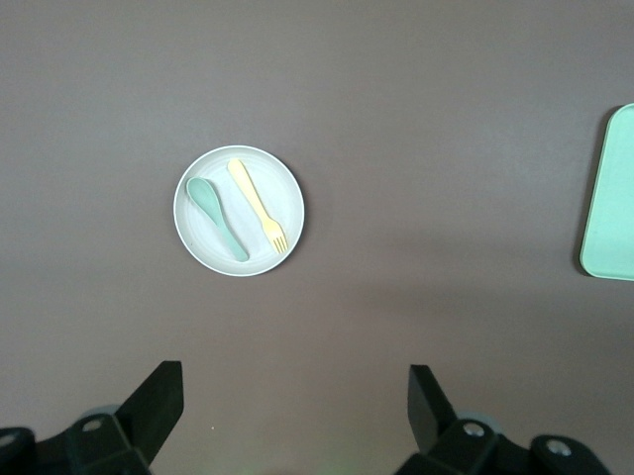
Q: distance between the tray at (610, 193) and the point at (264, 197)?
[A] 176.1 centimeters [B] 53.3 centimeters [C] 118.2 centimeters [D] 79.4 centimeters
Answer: B
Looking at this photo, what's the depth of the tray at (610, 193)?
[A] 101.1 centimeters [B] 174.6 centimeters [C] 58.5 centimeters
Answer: C
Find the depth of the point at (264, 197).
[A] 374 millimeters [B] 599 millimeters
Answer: B
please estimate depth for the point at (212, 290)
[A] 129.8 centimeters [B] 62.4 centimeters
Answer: B
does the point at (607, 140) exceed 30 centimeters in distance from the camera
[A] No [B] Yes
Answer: B
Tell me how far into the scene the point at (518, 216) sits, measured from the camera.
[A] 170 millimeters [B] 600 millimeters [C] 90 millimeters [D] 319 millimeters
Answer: B
